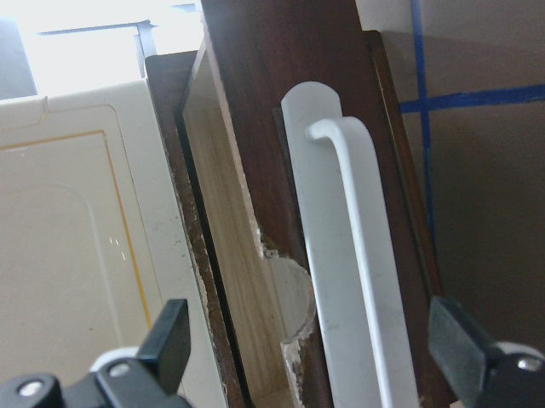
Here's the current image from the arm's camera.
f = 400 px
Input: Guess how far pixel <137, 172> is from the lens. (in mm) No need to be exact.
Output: 299
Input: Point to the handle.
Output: <348, 254>
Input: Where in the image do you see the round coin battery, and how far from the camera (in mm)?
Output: No round coin battery in view.
